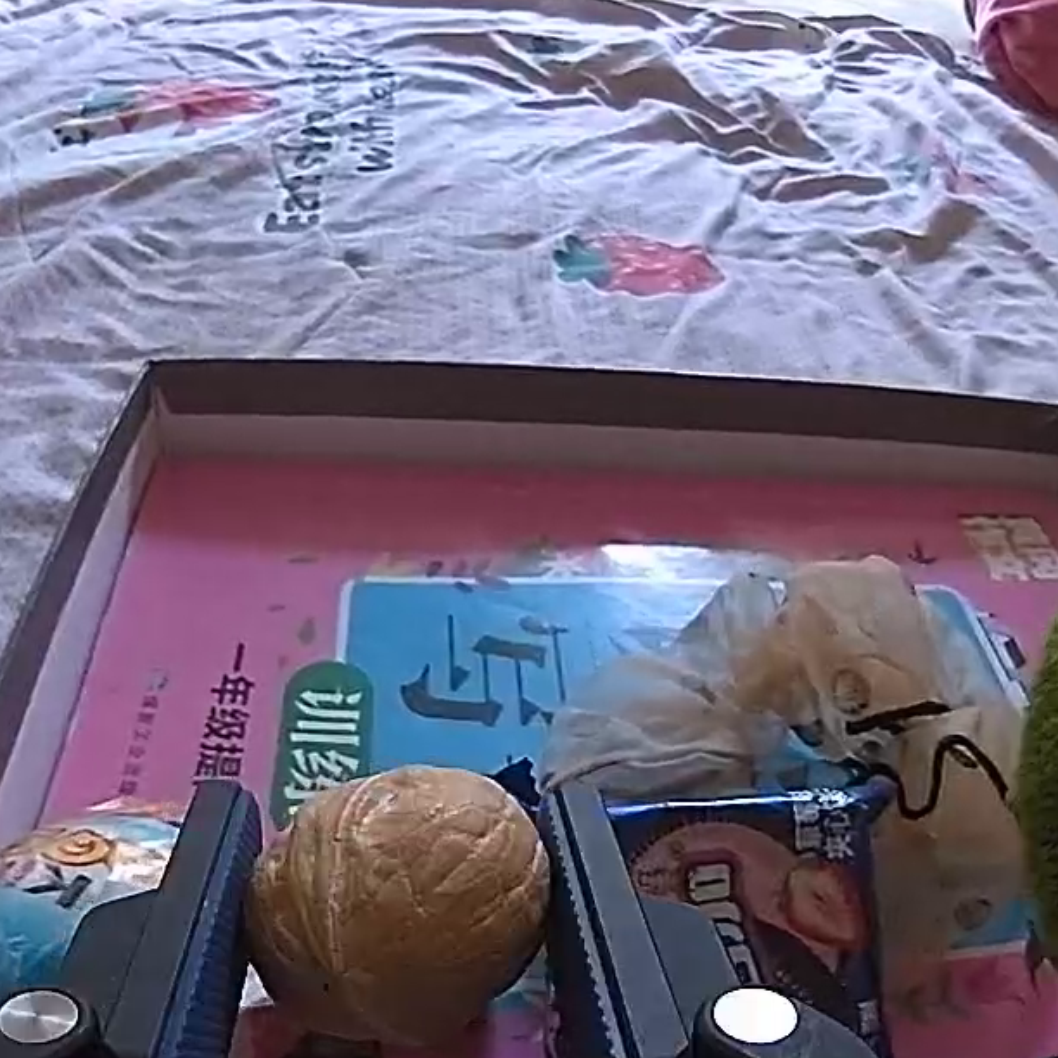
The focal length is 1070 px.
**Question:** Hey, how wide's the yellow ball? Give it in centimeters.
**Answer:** approximately 2.9 centimetres

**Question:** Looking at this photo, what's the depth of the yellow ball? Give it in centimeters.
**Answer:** approximately 9.7 centimetres

